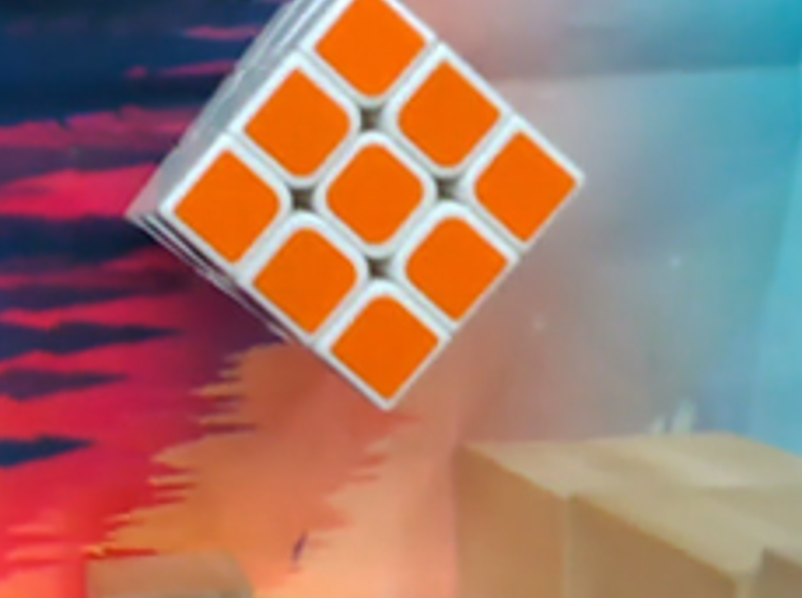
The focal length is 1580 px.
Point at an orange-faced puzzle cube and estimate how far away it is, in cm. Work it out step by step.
Location: (351, 190)
Endpoints: (258, 313), (458, 60)
Apparent span = √((458 - 258)² + (313 - 60)²) = 323 px
Real span ≈ 5.6 cm
Distance = focal length × real span / apparent span = 1580 × 5.6 / 323 = 27.4 cm
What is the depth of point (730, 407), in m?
0.347
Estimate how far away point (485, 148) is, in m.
0.277
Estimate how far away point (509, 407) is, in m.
0.339
